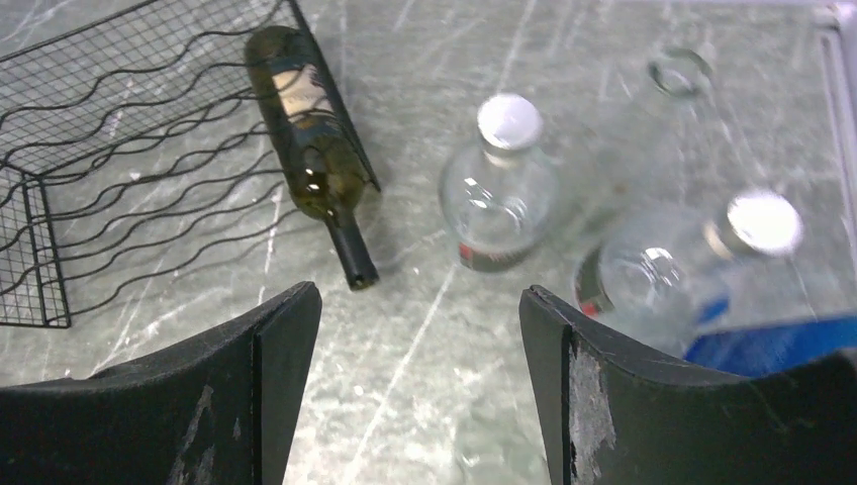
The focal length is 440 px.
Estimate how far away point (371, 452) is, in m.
0.414
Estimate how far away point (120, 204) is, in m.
0.502
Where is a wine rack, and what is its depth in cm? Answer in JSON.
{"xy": [117, 86], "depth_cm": 54.7}
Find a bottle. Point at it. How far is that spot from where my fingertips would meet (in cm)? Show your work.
Where the fingertips would meet: at (419, 295), depth ≈ 14.9 cm
Bottle: at (313, 147), depth ≈ 41.8 cm
Ahead = object depth − fingertip depth = 41.8 − 14.9 = 26.9 cm
Right of the fingertips ≈ -11.1 cm
Down from the fingertips ≈ -10.8 cm
Total distance = √(ahead² + right² + down²) = √(26.9² + (-11.1)² + (-10.8)²) = 31.0 cm
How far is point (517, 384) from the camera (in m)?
0.422
